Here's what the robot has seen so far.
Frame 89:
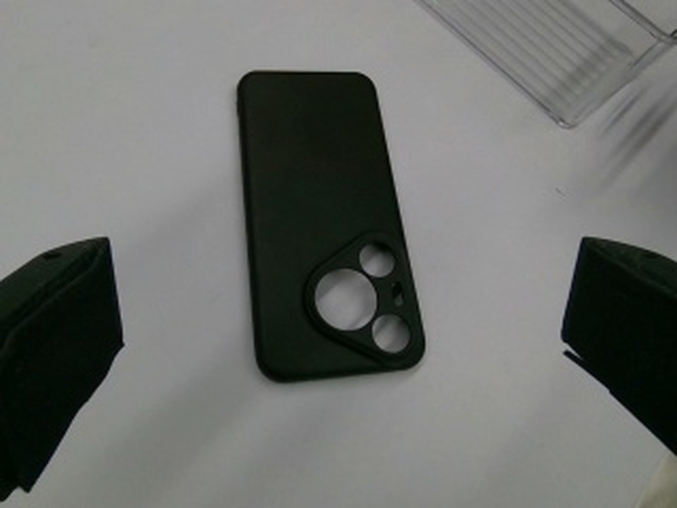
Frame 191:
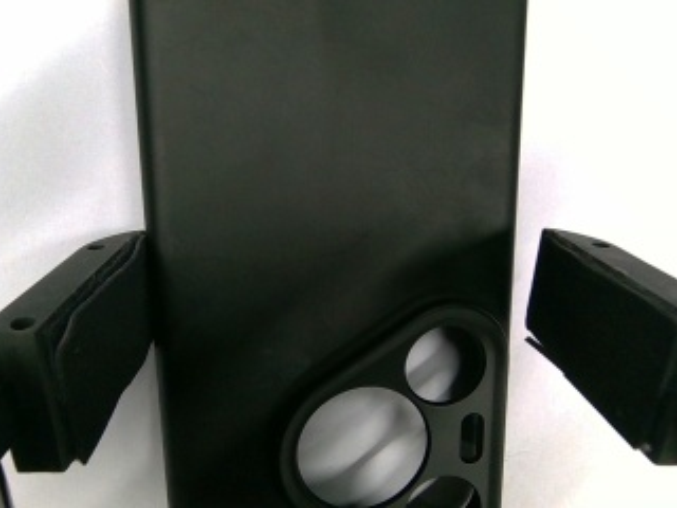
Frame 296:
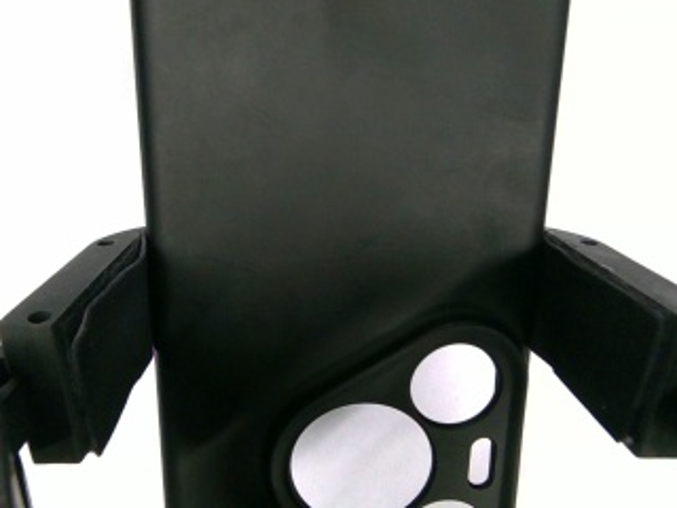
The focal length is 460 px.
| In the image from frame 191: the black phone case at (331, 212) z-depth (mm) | 85 |
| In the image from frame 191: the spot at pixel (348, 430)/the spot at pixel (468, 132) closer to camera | spot at pixel (468, 132) |
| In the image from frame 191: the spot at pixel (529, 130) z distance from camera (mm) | 110 |
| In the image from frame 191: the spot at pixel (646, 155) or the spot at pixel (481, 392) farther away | spot at pixel (646, 155) |
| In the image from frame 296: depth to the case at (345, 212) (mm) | 80 |
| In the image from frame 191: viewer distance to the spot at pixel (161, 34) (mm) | 75 |
